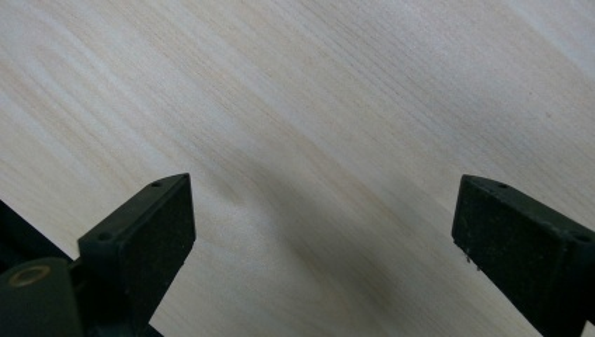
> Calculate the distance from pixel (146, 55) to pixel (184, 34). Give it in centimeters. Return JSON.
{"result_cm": 1.8}
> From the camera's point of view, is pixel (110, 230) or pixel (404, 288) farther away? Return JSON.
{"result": "pixel (404, 288)"}
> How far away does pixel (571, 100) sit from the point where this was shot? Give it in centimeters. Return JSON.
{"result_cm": 11.1}
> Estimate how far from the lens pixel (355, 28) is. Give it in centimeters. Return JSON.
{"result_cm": 11.4}
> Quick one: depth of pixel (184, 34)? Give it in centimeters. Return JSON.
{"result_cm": 12.0}
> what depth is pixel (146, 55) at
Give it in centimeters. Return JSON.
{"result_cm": 12.2}
